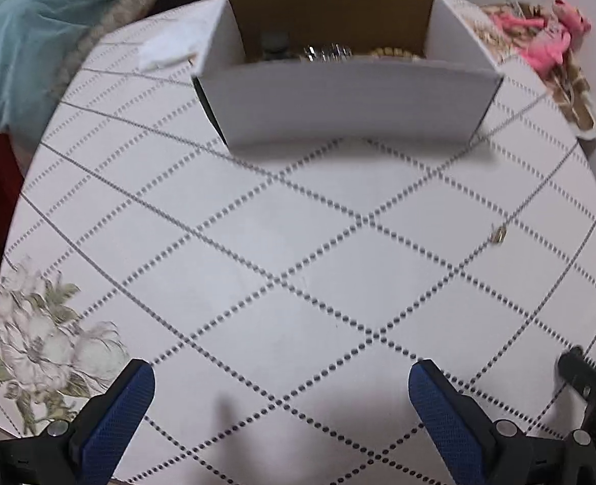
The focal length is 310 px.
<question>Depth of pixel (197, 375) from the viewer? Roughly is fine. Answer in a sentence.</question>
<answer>Pixel (197, 375) sits 16 cm from the camera.</answer>
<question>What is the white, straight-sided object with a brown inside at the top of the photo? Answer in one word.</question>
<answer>Box</answer>
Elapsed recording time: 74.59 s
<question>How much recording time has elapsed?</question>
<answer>The elapsed recording time is 74.59 seconds.</answer>
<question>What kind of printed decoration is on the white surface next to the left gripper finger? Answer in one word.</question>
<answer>Flowers</answer>
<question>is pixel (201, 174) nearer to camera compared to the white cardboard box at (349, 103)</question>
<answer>no</answer>
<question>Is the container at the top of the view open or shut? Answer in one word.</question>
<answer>Open</answer>
